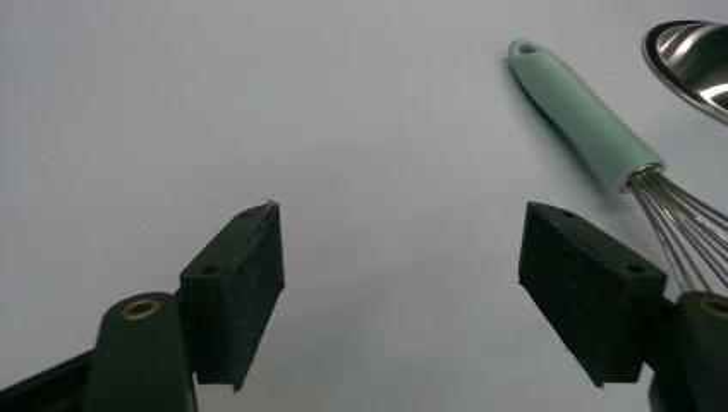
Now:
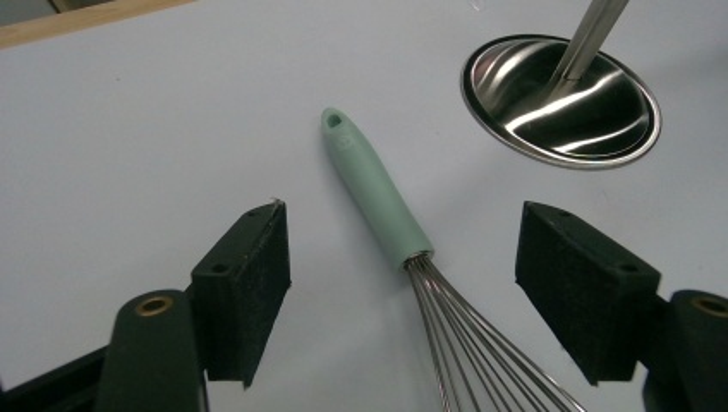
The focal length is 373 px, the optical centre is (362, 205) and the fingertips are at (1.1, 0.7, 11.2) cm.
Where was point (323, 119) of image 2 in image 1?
[512, 48]
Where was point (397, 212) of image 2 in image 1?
[612, 128]
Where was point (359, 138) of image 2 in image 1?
[560, 63]
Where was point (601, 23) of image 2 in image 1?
out of view
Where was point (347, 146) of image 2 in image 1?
[548, 68]
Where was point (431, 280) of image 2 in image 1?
[664, 198]
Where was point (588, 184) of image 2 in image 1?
out of view
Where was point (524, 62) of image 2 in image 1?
[703, 39]
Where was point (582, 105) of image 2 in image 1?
out of view
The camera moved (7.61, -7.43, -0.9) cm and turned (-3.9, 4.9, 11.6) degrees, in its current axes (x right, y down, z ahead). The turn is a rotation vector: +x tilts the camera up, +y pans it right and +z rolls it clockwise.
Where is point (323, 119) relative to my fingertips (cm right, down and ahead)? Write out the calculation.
In image 1: (512, 48)
Lens distortion: small
Corrected for the turn = (512, 48) rotated by (3.9, -4.9, -11.6) degrees = (444, -2)
Disparity in x = 444 − 323 = 121 px
Pixels from centre = 444 − 362 = 82 px
Depth = (focal length × move right − pixels from centre × move ahead) / disparity = (373 × 7.61 − 82 × (-0.9)) / 121 = (2838.53 − (-73.8)) / 121 = 2912.33 / 121 = 24.1 cm
Right of the camera = (x − centre x) × depth / focal length = (323 − 362) × 24.1 / 373 = -2.5 cm
Down from the camera = (y − centre y) × depth / focal length = (119 − 205) × 24.1 / 373 = -5.6 cm
From the fingertips = (right, down, depth) − fingertips = (-2.5, -5.6, 24.1) − (1.1, 0.7, 11.2) = (-3.6, -6.3, 12.9) cm
Between the fingers? no
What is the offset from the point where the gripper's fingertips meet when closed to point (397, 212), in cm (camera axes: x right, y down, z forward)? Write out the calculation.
In image 1: (612, 128)
Lens distortion: small
Corrected for the turn = (612, 128) rotated by (3.9, -4.9, -11.6) degrees = (551, 61)
Disparity in x = 551 − 397 = 154 px
Pixels from centre = 551 − 362 = 189 px
Depth = (focal length × move right − pixels from centre × move ahead) / disparity = (373 × 7.61 − 189 × (-0.9)) / 154 = (2838.53 − (-170.1)) / 154 = 3008.63 / 154 = 19.5 cm
Right of the camera = (x − centre x) × depth / focal length = (397 − 362) × 19.5 / 373 = 1.8 cm
Down from the camera = (y − centre y) × depth / focal length = (212 − 205) × 19.5 / 373 = 0.4 cm
From the fingertips = (right, down, depth) − fingertips = (1.8, 0.4, 19.5) − (1.1, 0.7, 11.2) = (0.7, -0.3, 8.3) cm
Between the fingers? no
